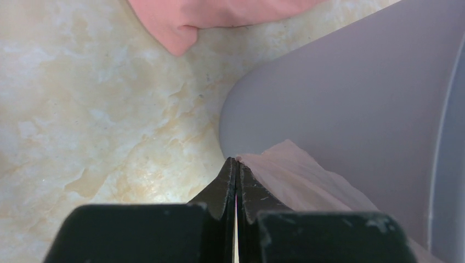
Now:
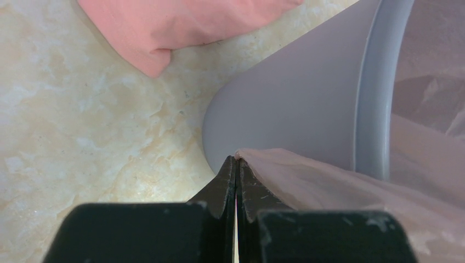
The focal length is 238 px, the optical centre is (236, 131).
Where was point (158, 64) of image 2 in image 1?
[184, 42]
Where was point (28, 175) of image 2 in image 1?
[40, 141]
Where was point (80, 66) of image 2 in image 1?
[103, 34]
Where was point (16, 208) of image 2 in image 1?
[24, 174]
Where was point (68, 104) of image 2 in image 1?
[86, 73]
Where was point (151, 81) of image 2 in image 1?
[174, 60]
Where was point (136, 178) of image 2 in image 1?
[147, 158]
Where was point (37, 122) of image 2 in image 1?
[53, 88]
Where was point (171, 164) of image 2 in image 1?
[185, 148]
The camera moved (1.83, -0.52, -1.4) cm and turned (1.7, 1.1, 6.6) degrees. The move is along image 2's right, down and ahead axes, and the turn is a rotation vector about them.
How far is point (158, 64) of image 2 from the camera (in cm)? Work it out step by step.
Match in image 1: (184, 42)
Lens distortion: small
Without the rotation = (184, 42) rotated by (-1.7, -1.1, -6.6) degrees = (170, 56)
Parallax in x = 170 − 158 = 12 px
Pixels from centre = 170 − 236 = -66 px
Depth = (focal length × move right − pixels from centre × move ahead) / parallax = (238 × 1.83 − (-66) × (-1.4)) / 12 = (435.54 − 92.4) / 12 = 343.14 / 12 = 28.6 cm
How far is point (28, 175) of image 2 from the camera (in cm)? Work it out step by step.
Match in image 1: (40, 141)
Lens distortion: small
Without the rotation = (40, 141) rotated by (-1.7, -1.1, -6.6) degrees = (35, 171)
Parallax in x = 35 − 28 = 7 px, too small to triangulate
Depth by eye ≈ 25.0 cm
